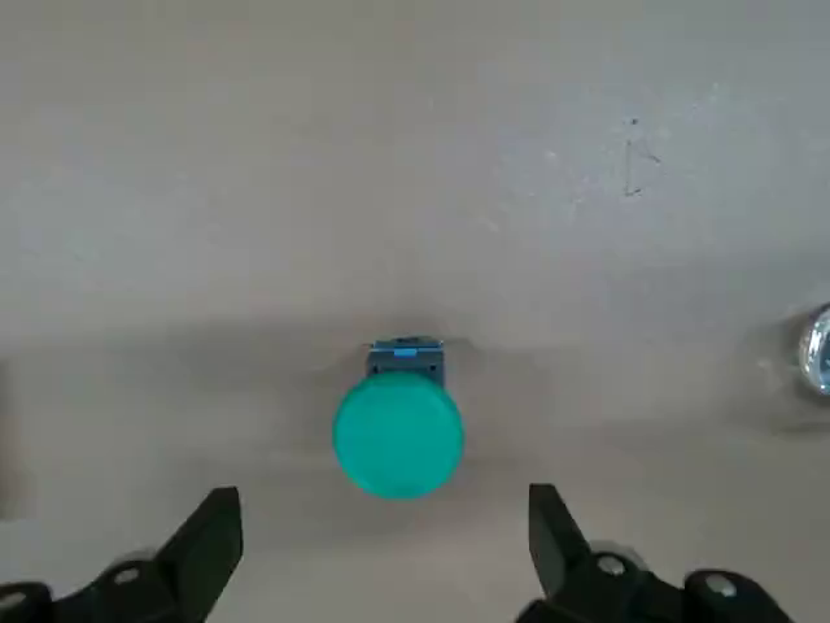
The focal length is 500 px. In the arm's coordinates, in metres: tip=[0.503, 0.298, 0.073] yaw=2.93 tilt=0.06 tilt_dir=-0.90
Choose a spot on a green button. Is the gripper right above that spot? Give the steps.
Green button: at (398, 431)
Spot straight below the gripper: (389, 489)
Offset right in the picture ≈ 0.004 m
Offset up in the picture ≈ 0.020 m
Picture right, in the arm's axes = (cos(yaw), sin(yaw)) = (cos(2.93), sin(2.93)) = (-0.978, 0.210)
Picture up, in the arm's axes = (-sin(yaw), cos(yaw)) = (-0.210, -0.978)
Move = offset right · picture right + offset up · picture up = 0.004 · (-0.978, 0.210) + 0.020 · (-0.210, -0.978) = (-0.008, -0.019) m
New position = tip + move = (0.503, 0.298) + (-0.008, -0.019) = (0.495, 0.279) m
Length of the move = √((-0.008)² + (-0.019)²) = 0.021 m
Lined up (within 0.02 m)? 0.021 ≥ 0.02, so no
